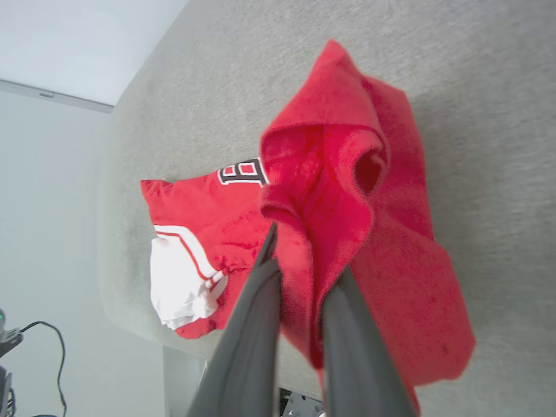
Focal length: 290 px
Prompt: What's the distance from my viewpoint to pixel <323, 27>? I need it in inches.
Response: Roughly 8.1 in

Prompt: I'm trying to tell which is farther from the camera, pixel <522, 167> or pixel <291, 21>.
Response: Pixel <291, 21>

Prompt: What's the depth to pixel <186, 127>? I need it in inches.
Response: Roughly 13.8 in

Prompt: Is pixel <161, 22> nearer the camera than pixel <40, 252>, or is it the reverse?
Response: Pixel <161, 22>

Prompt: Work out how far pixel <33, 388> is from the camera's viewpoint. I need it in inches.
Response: Roughly 30.2 in

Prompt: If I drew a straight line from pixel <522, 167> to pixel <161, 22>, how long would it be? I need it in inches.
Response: Roughly 31.3 in

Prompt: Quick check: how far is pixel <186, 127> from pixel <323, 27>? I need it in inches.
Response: Roughly 8.2 in

